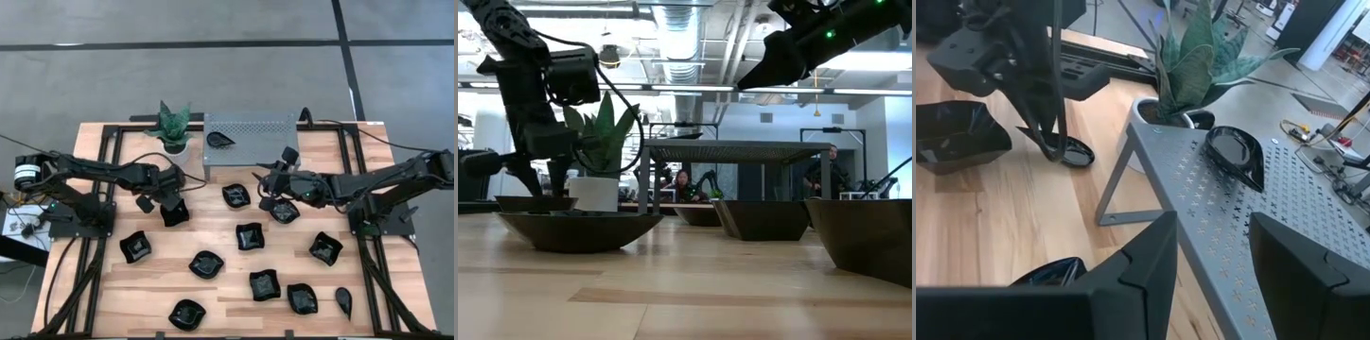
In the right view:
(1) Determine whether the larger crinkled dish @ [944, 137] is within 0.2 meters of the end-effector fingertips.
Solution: No
